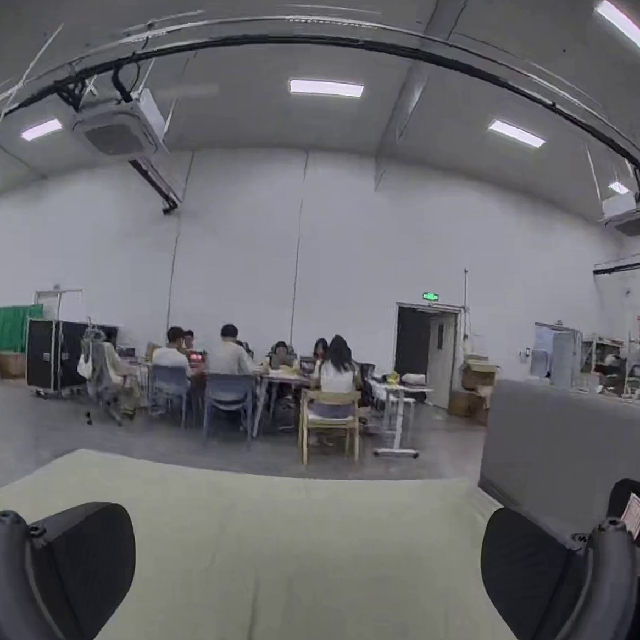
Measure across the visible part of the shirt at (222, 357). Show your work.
True size ≈ 46.2 cm
Edge pixels: (206, 357), (249, 357)
Size in the image = 249 − 206 = 43 px
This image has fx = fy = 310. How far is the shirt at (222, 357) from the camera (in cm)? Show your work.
Depth = focal length × true size ÷ size in the image = 310 × 46.2 ÷ 43 = 333.1 cm
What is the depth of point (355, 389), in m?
3.031
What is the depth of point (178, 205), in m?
5.869
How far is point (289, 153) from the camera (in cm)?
596.2
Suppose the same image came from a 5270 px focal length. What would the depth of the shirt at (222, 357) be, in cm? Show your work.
Depth = focal length × true size ÷ size in the image = 5270 × 46.2 ÷ 43 = 5662.2 cm
